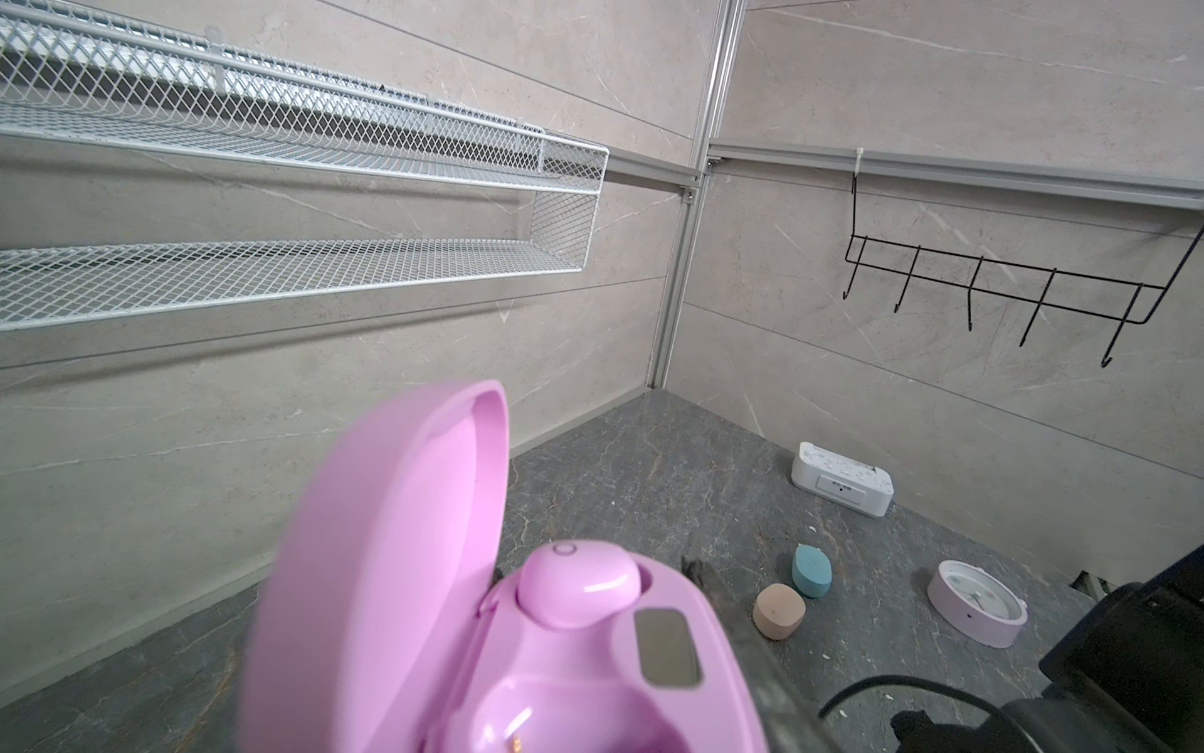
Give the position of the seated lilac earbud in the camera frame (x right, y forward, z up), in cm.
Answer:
(-0.4, 6.9, -3.4)
